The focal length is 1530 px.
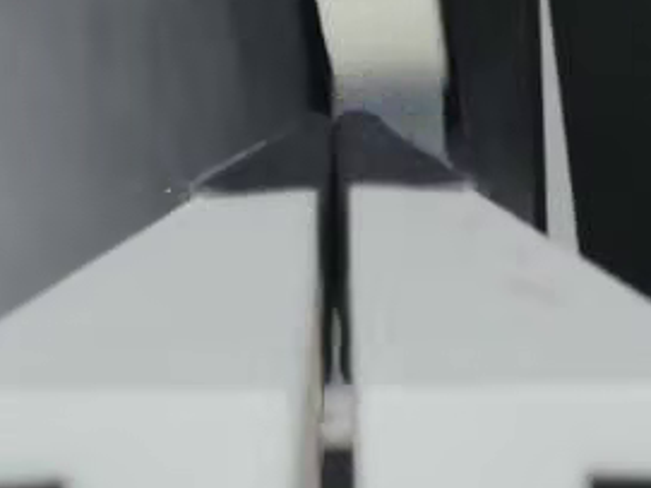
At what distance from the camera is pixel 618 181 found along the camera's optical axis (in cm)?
30.1

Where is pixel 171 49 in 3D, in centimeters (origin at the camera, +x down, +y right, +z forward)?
(-4.0, -3.2, 31.5)

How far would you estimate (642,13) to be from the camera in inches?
11.83

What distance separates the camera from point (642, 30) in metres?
0.300

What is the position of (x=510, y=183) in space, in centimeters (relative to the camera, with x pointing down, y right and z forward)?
(-1.1, 3.5, 28.9)

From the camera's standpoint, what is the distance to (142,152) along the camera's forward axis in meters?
0.314

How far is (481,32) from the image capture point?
0.290 metres

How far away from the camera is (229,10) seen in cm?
31.3

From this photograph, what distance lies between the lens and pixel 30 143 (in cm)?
32.0

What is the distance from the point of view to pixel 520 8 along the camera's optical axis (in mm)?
294

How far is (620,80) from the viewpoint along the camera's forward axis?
0.301m
